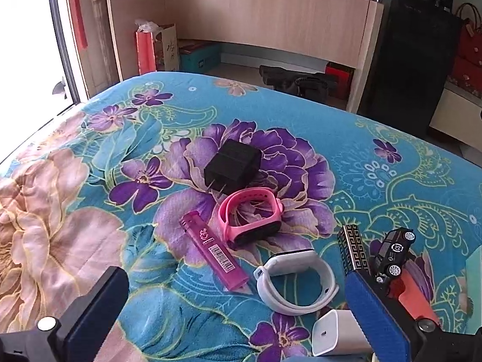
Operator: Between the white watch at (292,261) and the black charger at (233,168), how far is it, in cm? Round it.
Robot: 11
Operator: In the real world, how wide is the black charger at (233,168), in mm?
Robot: 44
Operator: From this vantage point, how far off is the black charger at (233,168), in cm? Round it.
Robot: 25
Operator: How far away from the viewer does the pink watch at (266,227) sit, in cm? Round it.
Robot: 22
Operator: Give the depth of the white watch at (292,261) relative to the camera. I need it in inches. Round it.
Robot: 7
